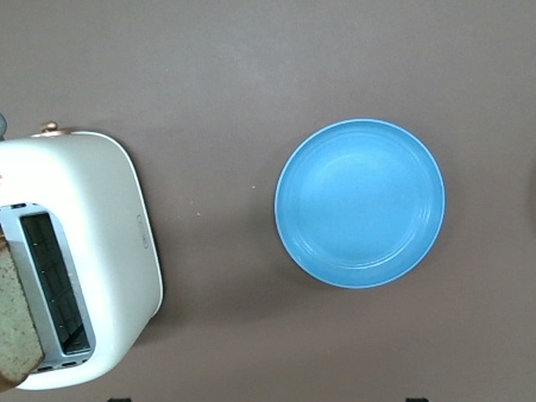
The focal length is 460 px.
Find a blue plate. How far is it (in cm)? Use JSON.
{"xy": [360, 201], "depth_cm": 54.9}
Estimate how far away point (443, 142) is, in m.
0.546
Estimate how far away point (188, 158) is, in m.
0.532
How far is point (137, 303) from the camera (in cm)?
45.6
